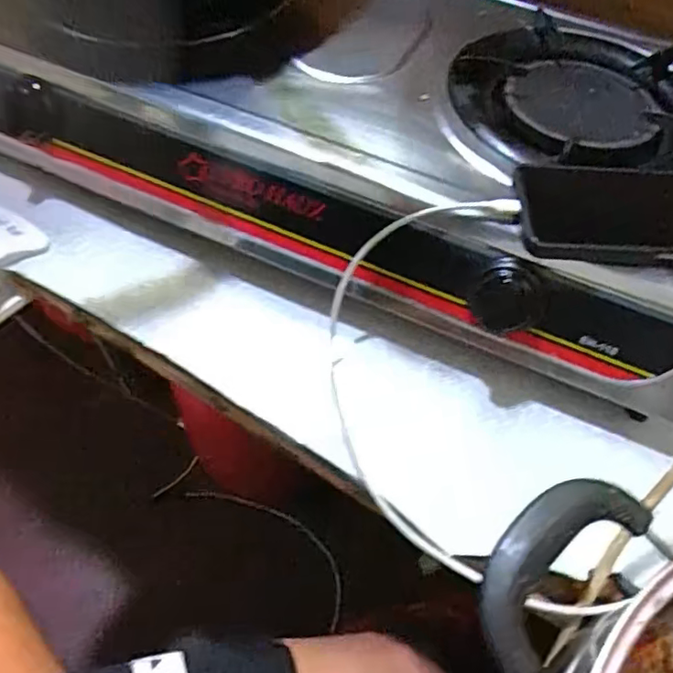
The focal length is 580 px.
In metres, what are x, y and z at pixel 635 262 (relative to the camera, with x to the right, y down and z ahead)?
(0.195, -0.048, 0.362)

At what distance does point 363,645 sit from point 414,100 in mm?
450

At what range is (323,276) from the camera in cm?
44.0

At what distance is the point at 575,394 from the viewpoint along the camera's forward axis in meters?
0.41

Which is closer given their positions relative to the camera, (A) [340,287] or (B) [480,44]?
(A) [340,287]

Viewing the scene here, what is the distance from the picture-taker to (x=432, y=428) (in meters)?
0.45

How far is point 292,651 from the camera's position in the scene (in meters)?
0.48

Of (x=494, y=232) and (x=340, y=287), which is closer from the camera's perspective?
(x=494, y=232)

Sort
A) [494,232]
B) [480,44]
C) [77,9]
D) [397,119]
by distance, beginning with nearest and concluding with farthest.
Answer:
[494,232]
[397,119]
[480,44]
[77,9]

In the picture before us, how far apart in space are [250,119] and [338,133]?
6.8 cm

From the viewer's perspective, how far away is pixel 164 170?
17.82 inches

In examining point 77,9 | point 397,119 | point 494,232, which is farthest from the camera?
point 77,9

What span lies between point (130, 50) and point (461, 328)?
46.3 cm

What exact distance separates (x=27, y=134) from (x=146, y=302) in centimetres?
17.7

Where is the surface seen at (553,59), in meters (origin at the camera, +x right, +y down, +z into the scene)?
(0.198, -0.252, 0.494)

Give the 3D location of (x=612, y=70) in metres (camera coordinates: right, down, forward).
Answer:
(0.238, -0.229, 0.465)

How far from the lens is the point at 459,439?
1.448 ft

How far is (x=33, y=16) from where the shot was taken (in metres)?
0.57

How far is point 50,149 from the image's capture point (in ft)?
1.58

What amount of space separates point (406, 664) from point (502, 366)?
266 mm

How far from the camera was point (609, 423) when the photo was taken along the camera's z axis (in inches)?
16.58

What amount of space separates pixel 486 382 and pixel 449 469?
7.2 cm
